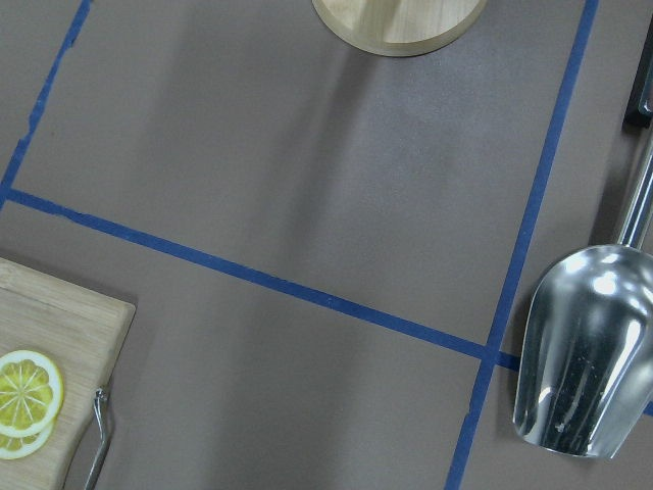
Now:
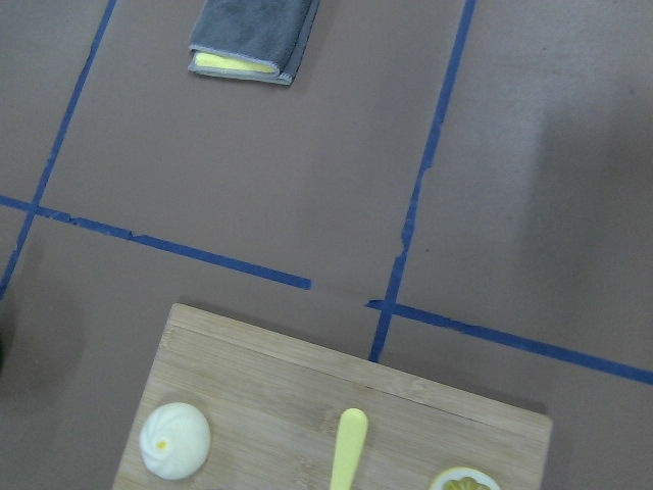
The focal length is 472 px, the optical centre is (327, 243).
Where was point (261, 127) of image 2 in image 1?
out of view
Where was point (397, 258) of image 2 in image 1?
[20, 141]
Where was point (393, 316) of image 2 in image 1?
[6, 202]
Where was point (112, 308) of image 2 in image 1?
out of view
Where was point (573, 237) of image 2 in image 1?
[196, 131]
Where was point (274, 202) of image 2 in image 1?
out of view
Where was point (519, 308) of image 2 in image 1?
[130, 199]
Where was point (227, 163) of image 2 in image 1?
out of view
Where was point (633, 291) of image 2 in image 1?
[239, 187]
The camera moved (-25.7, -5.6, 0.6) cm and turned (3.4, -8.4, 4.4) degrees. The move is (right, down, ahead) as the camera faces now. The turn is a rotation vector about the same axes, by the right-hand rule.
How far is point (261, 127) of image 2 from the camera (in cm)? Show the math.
Match in image 1: out of view, so can't triangulate
Depth ≈ 47.1 cm
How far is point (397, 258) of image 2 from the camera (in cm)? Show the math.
Match in image 1: (20, 141)
Lens distortion: small
Without the rotation = (20, 141) rotated by (-3.4, 8.4, -4.4) degrees = (108, 196)
Disparity in x = 108 - 397 = -289 px
Pixels from centre = 108 - 327 = -219 px
Depth = (focal length × move right - pixels from centre × move ahead) / disparity = (472 × (-25.7) - (-219) × 0.6) / (-289) = (-12130.4 - (-131.4)) / (-289) = -11999 / (-289) = 41.5 cm
